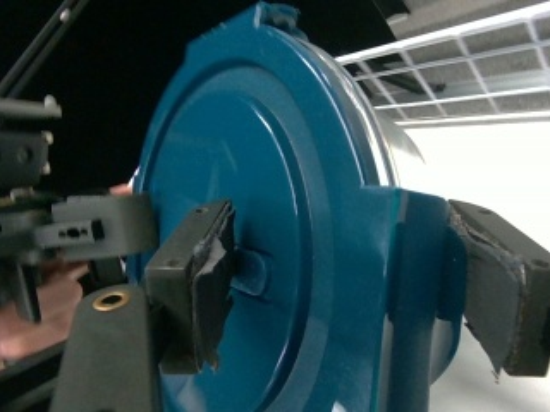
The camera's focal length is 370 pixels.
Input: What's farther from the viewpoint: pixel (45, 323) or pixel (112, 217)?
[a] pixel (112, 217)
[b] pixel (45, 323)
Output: [b]
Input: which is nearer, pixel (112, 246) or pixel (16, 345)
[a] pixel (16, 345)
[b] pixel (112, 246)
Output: [b]
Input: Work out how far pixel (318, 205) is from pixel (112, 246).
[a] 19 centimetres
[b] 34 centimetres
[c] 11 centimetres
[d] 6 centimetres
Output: [c]
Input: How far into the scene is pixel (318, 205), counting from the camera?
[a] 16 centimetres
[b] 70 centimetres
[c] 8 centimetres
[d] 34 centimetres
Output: [c]
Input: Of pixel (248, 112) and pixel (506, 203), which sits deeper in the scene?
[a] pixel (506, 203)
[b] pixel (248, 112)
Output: [a]
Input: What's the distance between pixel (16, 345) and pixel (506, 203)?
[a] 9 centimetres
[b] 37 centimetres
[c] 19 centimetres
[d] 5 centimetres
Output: [b]
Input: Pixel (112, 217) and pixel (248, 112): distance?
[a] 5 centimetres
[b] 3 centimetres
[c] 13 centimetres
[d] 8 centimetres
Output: [d]
